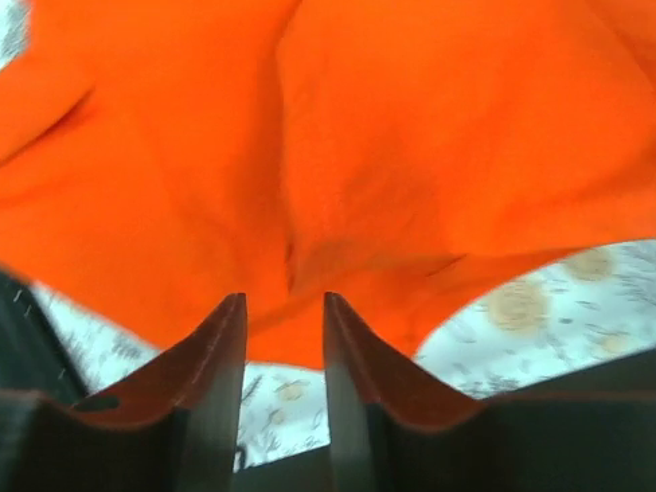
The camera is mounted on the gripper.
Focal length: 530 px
1. Do you think point (554, 223) or point (362, 472) is closer to the camera?
Point (362, 472)
2. Quick one: point (214, 54) or point (297, 374), which is farther out from the camera?
Point (297, 374)
3. What's the depth to point (393, 291)?
Approx. 26.8cm
